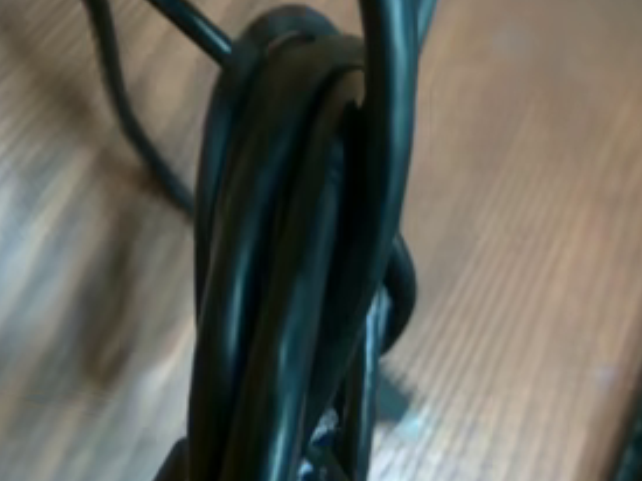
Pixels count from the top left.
The point at [87, 124] — depth? A rough figure will do.

Approximately 190 mm.

Who's farther from the camera here, the point at [59, 99] or the point at [241, 314]?

The point at [59, 99] is more distant.

What's the distance to the point at [225, 311] from the camera position? A rough figure will do.

Around 77 mm.

The point at [241, 314] to the point at [59, 99], how far? A rough figure will do.

My estimate is 132 mm.

What's the camera's distance to the point at [89, 316]? A rough figure will do.

185 mm or so.

Next: the point at [486, 239] or the point at [612, 73], which is closer to the camera?

It looks like the point at [486, 239] is nearer.

